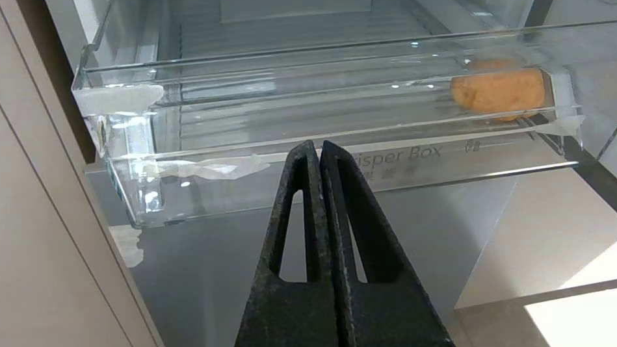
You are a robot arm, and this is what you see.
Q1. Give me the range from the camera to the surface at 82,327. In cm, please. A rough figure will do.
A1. 85

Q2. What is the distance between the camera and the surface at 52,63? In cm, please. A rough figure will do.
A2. 50

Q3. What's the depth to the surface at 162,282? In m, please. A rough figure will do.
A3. 0.67

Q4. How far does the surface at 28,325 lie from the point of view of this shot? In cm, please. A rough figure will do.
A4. 80

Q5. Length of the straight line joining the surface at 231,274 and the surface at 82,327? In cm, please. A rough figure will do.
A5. 42

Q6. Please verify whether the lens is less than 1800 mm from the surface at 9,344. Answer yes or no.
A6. yes

